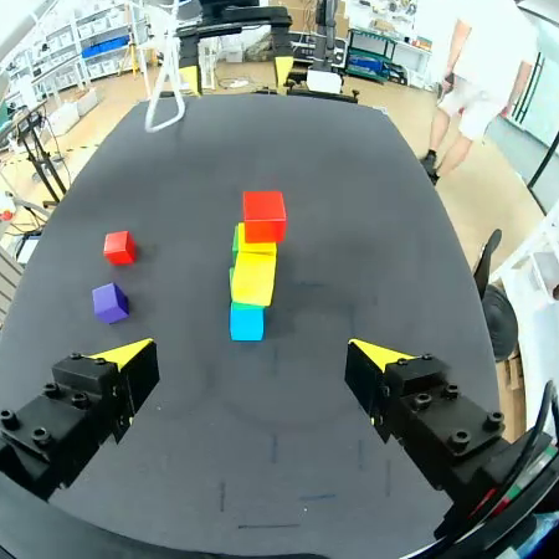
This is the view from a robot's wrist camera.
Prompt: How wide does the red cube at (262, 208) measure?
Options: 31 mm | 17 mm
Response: 31 mm

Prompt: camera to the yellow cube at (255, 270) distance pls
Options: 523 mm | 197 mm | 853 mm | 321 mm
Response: 197 mm

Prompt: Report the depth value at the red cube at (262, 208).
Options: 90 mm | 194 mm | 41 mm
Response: 194 mm

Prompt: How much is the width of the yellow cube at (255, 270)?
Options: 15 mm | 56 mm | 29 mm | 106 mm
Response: 29 mm

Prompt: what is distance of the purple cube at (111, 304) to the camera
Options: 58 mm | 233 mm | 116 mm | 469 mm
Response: 233 mm

